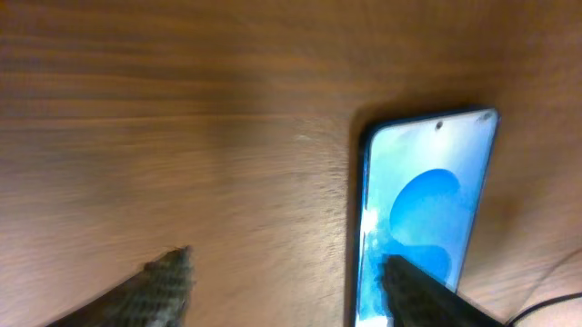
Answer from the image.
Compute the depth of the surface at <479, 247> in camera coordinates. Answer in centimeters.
20

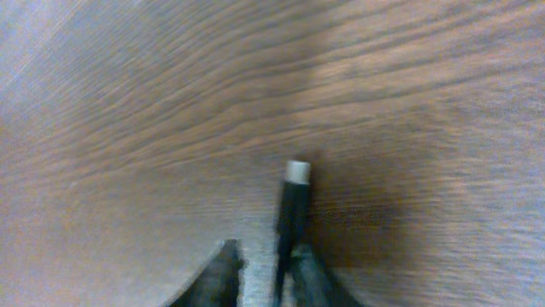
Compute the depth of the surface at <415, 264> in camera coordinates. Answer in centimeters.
8

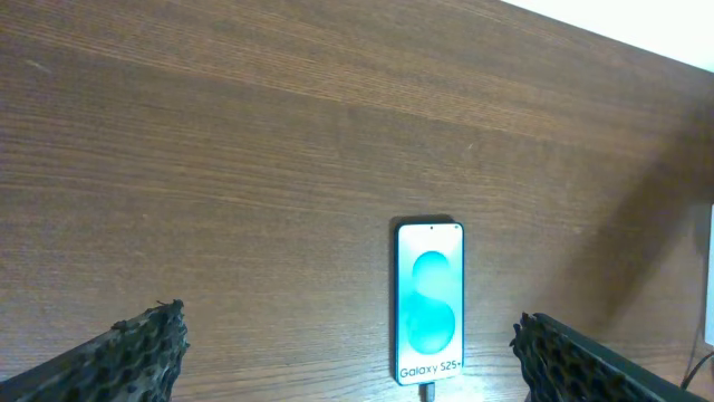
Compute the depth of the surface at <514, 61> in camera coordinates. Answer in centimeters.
41

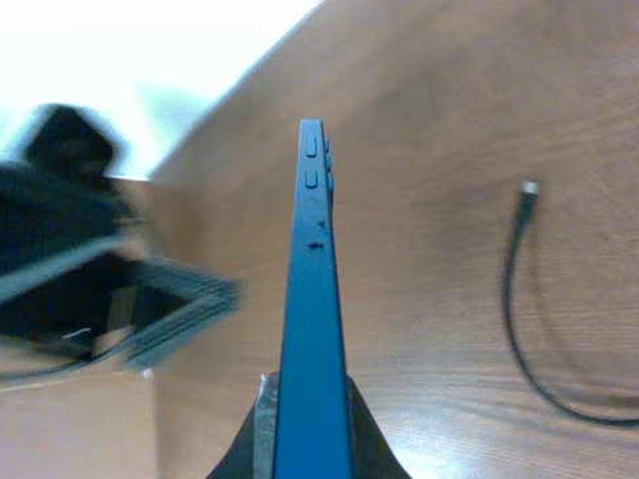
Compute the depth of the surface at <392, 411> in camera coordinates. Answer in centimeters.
36

